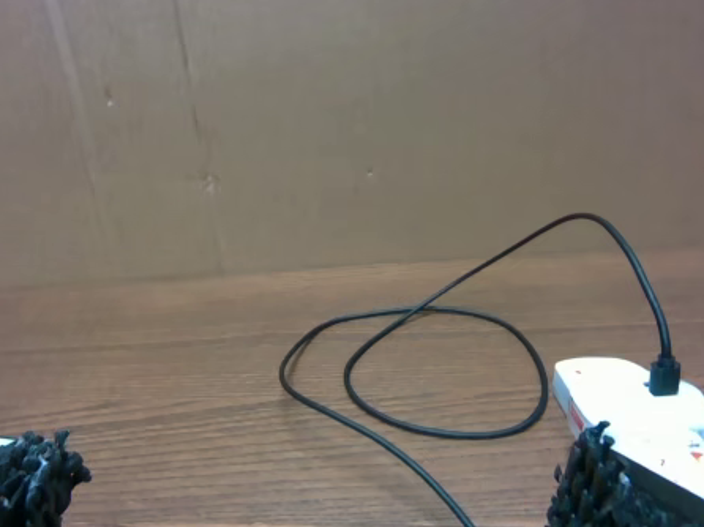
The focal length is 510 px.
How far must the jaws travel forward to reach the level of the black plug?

approximately 0.167 m

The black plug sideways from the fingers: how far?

right 0.195 m

